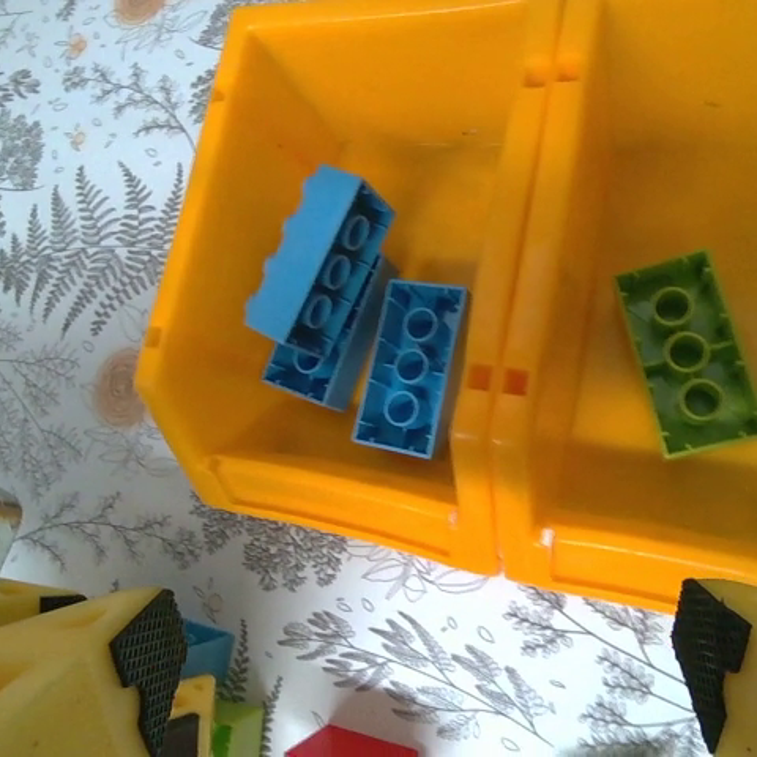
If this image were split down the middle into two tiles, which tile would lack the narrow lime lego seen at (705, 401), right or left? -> left
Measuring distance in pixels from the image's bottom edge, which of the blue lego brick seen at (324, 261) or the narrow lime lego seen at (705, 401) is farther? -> the blue lego brick
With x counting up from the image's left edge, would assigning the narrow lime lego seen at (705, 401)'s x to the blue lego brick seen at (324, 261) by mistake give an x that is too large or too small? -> too large
